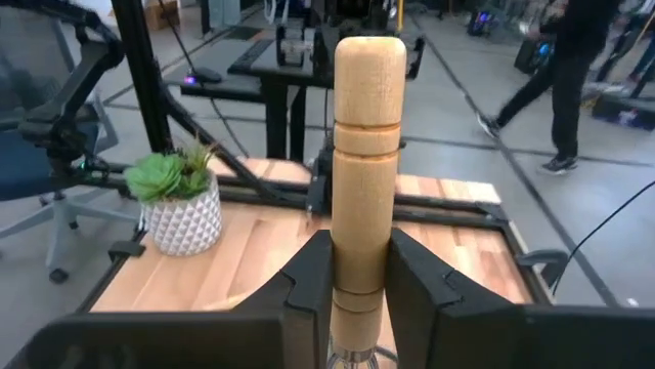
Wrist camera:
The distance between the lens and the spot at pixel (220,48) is 55.1 in.
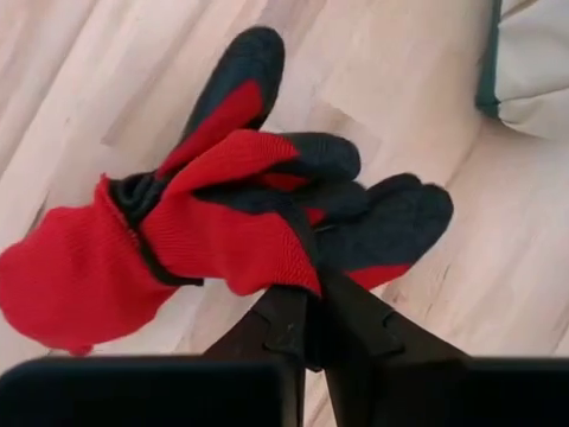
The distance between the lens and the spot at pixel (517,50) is 7.6 in.
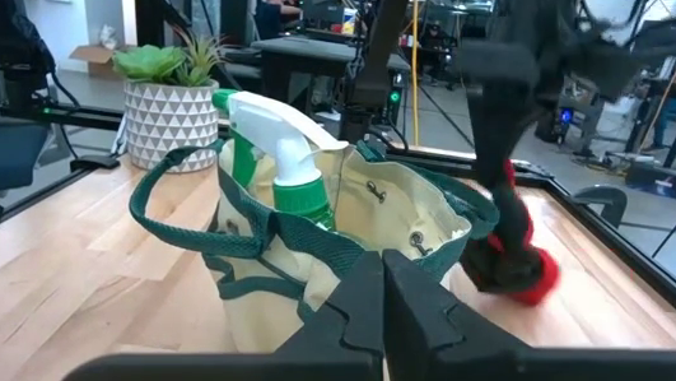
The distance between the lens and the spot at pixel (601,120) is 200.0 in.
